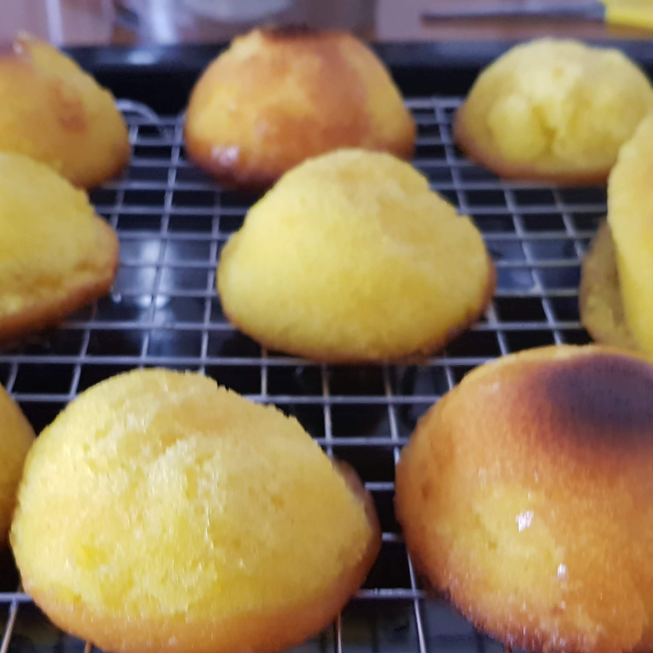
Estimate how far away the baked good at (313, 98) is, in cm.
31.8
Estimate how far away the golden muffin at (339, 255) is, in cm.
24.9
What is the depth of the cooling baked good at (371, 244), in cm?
24.9
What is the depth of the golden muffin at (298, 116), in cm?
31.8
